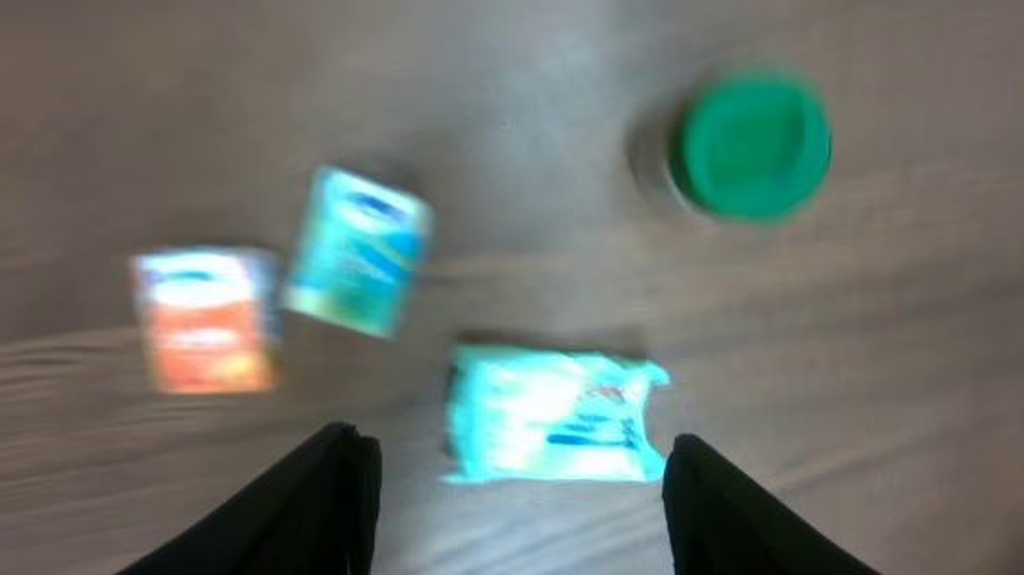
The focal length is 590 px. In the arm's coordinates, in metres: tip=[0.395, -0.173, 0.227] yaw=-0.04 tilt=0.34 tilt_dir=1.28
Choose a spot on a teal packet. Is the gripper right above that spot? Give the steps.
Teal packet: pixel (545, 414)
Going straight down, the gripper lands at: (479, 259)
Gap right in the picture ≈ 0.036 m
Gap up in the picture ≈ -0.083 m
Picture right, in the arm's axes = (cos(yaw), sin(yaw)) = (cos(-0.04), sin(-0.04)) = (0.999, -0.040)
Picture up, in the arm's axes = (-sin(yaw), cos(yaw)) = (0.040, 0.999)
Move = gap right × picture right + gap up × picture up = 0.036 × (0.999, -0.040) + (-0.083) × (0.040, 0.999) = (0.033, -0.084) m
New position = tip + move = (0.395, -0.173) + (0.033, -0.084) = (0.428, -0.257) m
Length of the move = √(0.033² + (-0.084)²) = 0.090 m
Lined up (within 0.02 m)? 0.090 ≥ 0.02, so no
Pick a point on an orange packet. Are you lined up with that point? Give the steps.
Orange packet: pixel (199, 288)
Going straight down, the gripper lands at: (479, 259)
Gap right in the picture ≈ -0.140 m
Gap up in the picture ≈ -0.011 m
Picture right, in the arm's axes = (cos(yaw), sin(yaw)) = (cos(-0.04), sin(-0.04)) = (0.999, -0.040)
Picture up, in the arm's axes = (-sin(yaw), cos(yaw)) = (0.040, 0.999)
Move = gap right × picture right + gap up × picture up = -0.140 × (0.999, -0.040) + (-0.011) × (0.040, 0.999) = (-0.140, -0.005) m
New position = tip + move = (0.395, -0.173) + (-0.140, -0.005) = (0.255, -0.178) m
Length of the move = √((-0.140)² + (-0.005)²) = 0.140 m
Lined up (within 0.02 m)? 0.140 ≥ 0.02, so no
